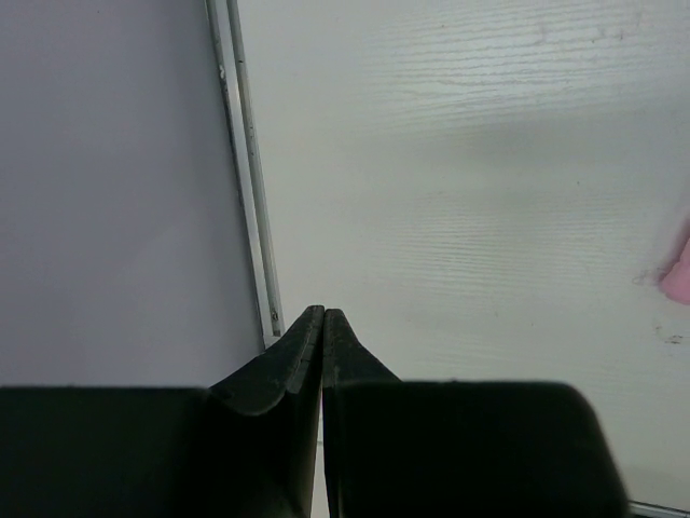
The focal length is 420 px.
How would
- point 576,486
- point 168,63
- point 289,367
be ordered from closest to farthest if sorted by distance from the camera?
point 576,486
point 289,367
point 168,63

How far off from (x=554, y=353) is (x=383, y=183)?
0.173 metres

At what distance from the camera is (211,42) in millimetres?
333

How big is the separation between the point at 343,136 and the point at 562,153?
144 mm

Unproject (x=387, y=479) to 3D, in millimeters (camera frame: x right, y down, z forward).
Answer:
(3, 15, 29)

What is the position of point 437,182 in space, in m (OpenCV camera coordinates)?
(0.067, -0.057, 0.291)

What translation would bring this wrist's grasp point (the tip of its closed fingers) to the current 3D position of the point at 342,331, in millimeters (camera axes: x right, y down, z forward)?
(6, 1, -36)

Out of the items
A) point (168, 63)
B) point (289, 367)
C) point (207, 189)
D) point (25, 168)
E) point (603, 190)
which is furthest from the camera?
point (207, 189)

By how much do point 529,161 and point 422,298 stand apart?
0.122 m

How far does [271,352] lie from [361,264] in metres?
0.236

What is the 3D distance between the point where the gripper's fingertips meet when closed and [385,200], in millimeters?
176

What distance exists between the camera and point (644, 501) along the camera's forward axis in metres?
0.312

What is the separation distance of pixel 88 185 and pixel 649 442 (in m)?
0.420

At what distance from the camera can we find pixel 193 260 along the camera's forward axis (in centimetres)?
34.4

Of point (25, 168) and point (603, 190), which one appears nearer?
point (25, 168)

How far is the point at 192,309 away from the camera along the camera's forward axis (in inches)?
13.81

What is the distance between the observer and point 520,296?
0.970 ft

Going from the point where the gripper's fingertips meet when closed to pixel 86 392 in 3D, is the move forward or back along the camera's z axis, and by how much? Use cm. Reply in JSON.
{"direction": "back", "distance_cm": 11.6}

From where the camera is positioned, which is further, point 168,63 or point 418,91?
point 168,63

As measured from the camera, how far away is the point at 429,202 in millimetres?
297

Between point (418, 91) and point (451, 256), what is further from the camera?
point (451, 256)

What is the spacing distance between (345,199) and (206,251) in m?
0.128

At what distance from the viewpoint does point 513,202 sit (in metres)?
0.277

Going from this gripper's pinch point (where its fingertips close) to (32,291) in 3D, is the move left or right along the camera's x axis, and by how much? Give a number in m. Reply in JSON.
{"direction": "left", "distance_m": 0.169}

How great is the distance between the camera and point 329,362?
92 mm

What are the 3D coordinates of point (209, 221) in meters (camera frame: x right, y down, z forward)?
(-0.110, -0.037, 0.354)

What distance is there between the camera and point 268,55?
0.303m
